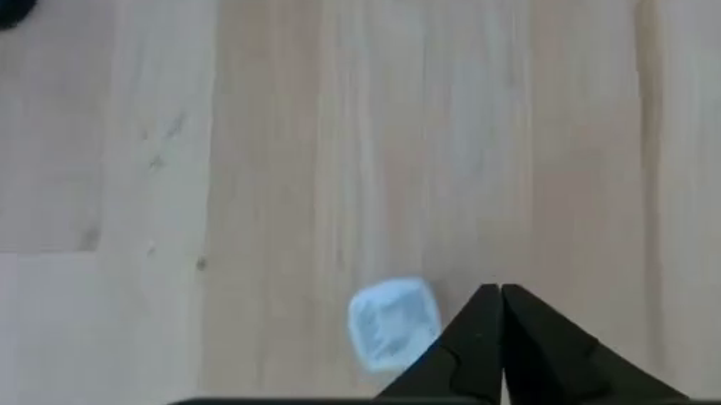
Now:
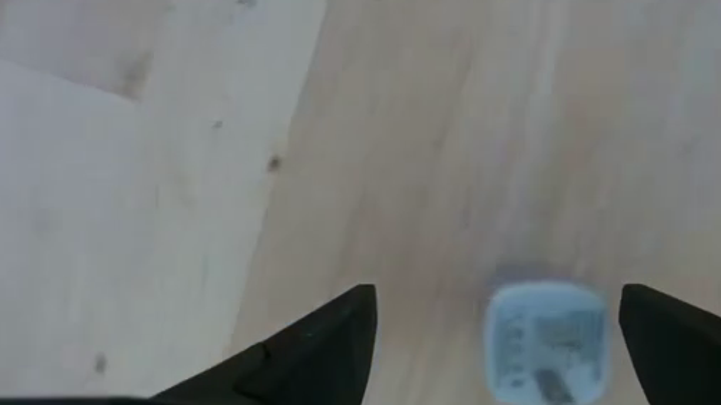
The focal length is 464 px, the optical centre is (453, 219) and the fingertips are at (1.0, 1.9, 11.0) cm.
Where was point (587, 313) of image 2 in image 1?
[412, 292]
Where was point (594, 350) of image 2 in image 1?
[424, 314]
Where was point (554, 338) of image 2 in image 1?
[395, 315]
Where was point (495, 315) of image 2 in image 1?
[353, 313]
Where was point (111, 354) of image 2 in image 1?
out of view
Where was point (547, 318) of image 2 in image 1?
[387, 304]
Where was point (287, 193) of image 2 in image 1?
[215, 280]
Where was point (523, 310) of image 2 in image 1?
[369, 304]
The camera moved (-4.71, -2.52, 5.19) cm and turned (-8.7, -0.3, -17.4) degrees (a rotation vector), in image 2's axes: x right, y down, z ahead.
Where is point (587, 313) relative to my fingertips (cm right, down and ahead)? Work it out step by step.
Match in image 1: (412, 292)
Lens distortion: small
Without the rotation = (412, 292) rotated by (8.7, 0.3, 17.4) degrees = (406, 207)
Disparity in x = 406 - 587 = -181 px
Pixels from centre = 406 - 453 = -47 px
Depth = (focal length · move right - pixels from centre · move ahead) / disparity = (464 · (-4.71) - (-47) · 5.19) / (-181) = (-2185.44 - (-243.93)) / (-181) = -1941.51 / (-181) = 10.7 cm
Right of the camera = (x - centre x) · depth / focal length = (587 - 453) · 10.7 / 464 = 3.1 cm
Down from the camera = (y - centre y) · depth / focal length = (313 - 219) · 10.7 / 464 = 2.2 cm
Offset = (right, down, depth) - fingertips = (3.1, 2.2, 10.7) - (1.0, 1.9, 11.0) = (2.1, 0.3, -0.3) cm
Between the fingers? maybe
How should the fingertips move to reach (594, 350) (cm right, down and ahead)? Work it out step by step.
Match in image 1: (424, 314)
Lens distortion: small
Without the rotation = (424, 314) rotated by (8.7, 0.3, 17.4) degrees = (411, 231)
Disparity in x = 411 - 594 = -183 px
Pixels from centre = 411 - 453 = -42 px
Depth = (focal length · move right - pixels from centre · move ahead) / disparity = (464 · (-4.71) - (-42) · 5.19) / (-183) = (-2185.44 - (-217.98)) / (-183) = -1967.46 / (-183) = 10.8 cm
Right of the camera = (x - centre x) · depth / focal length = (594 - 453) · 10.8 / 464 = 3.3 cm
Down from the camera = (y - centre y) · depth / focal length = (350 - 219) · 10.8 / 464 = 3.0 cm
Offset = (right, down, depth) - fingertips = (3.3, 3.0, 10.8) - (1.0, 1.9, 11.0) = (2.3, 1.1, -0.2) cm
Between the fingers? maybe
